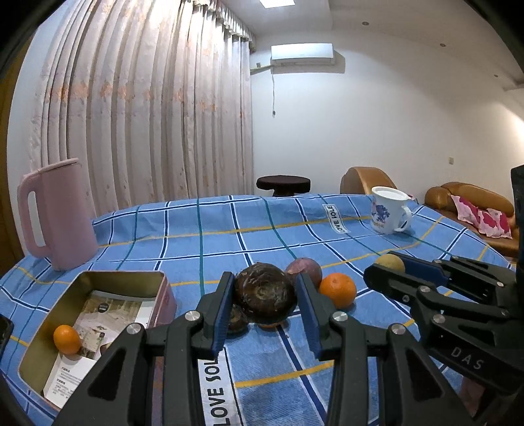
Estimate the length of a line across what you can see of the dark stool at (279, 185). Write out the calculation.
Physical size: about 59.1 cm
Opposite edges: (256, 185), (310, 185)
Size in the image = 310 - 256 = 54 px
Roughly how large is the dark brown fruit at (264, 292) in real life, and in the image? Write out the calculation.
Physical size: about 3.5 cm
Opposite edges: (234, 299), (294, 287)
Size in the image = sqrt((294 - 234)^2 + (299 - 287)^2) = 61 px
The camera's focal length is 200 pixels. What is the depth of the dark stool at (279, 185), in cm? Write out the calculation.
Depth = focal length * physical size / size in the image = 200 * 59.1 / 54 = 218.9 cm
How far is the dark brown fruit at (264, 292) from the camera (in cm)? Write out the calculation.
Depth = focal length * physical size / size in the image = 200 * 3.5 / 61 = 11.5 cm
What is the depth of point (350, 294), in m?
0.208
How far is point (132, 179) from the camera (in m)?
1.052
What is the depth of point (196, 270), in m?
0.297
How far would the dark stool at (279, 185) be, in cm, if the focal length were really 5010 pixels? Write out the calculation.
Depth = focal length * physical size / size in the image = 5010 * 59.1 / 54 = 5483.2 cm
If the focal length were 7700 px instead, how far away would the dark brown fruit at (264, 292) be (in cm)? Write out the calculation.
Depth = focal length * physical size / size in the image = 7700 * 3.5 / 61 = 441.8 cm
